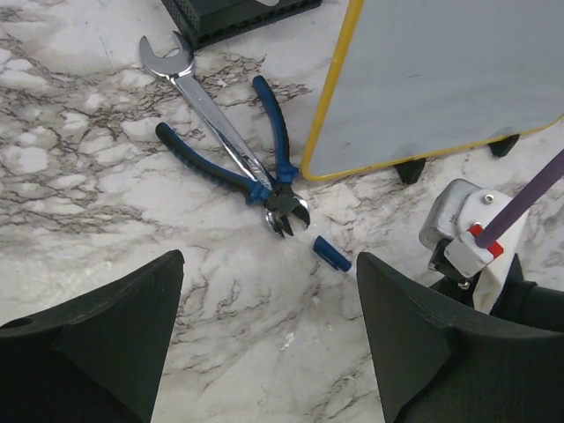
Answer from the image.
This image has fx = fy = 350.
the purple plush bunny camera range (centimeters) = Purple plush bunny not visible.
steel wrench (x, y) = (202, 96)
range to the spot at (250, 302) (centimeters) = 29.9
